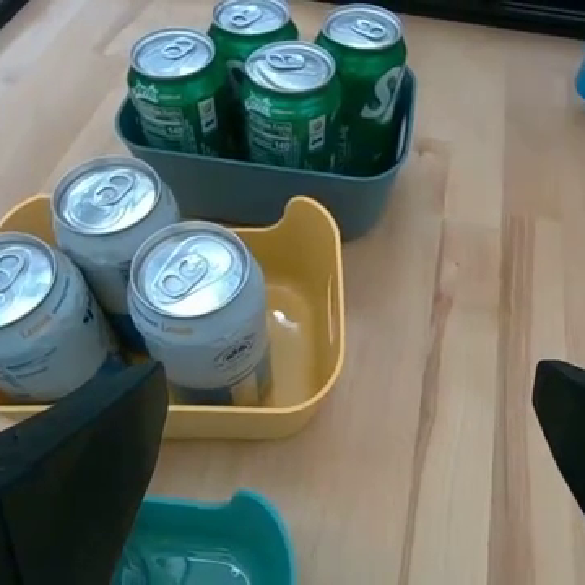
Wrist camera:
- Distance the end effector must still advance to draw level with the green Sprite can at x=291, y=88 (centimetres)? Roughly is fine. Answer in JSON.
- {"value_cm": 24}
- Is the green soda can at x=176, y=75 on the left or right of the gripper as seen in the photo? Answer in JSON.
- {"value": "left"}
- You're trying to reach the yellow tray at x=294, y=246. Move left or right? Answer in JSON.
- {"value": "left"}
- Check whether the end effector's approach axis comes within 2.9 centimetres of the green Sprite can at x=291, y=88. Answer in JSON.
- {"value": false}
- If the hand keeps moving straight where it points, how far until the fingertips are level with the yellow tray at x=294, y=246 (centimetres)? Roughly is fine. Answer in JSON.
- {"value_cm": 24}
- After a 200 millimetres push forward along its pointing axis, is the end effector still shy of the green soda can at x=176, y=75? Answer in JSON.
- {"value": true}
